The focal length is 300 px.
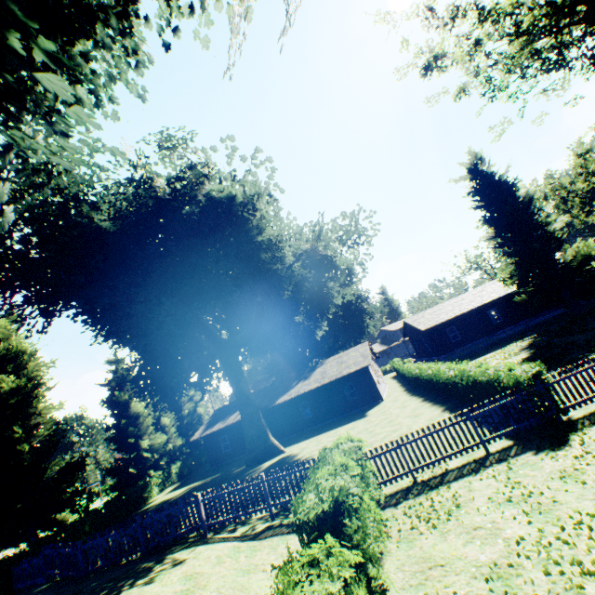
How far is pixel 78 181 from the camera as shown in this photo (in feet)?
50.3

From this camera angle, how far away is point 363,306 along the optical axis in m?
49.5

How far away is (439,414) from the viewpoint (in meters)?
16.1

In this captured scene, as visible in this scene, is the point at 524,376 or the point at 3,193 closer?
the point at 3,193

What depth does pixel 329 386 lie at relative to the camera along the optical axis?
29703 millimetres

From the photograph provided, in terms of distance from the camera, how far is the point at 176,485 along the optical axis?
31297 millimetres

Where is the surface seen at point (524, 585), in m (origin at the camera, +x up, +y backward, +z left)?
(-4.65, -4.81, -3.67)

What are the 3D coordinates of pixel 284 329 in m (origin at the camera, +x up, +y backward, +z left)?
(-2.90, -26.91, 1.22)

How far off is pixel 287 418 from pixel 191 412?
20284mm

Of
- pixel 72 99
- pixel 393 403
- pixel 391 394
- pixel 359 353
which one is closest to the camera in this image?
pixel 72 99

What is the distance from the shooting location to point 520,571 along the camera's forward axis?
5.08 metres

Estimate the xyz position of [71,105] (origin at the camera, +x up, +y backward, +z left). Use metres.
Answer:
(3.74, -5.79, 4.41)

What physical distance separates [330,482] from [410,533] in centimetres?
291

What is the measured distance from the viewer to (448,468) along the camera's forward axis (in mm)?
9742

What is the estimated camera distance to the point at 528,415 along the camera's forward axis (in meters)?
9.74

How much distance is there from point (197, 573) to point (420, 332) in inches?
1341

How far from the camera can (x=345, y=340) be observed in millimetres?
52250

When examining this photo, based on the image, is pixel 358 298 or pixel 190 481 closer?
pixel 190 481

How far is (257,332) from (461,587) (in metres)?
20.9

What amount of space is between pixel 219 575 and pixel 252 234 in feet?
56.7

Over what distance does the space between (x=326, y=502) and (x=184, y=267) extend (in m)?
16.6

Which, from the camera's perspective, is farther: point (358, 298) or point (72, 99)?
point (358, 298)

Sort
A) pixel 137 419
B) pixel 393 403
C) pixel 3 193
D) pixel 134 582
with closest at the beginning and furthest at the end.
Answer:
pixel 3 193 < pixel 134 582 < pixel 393 403 < pixel 137 419
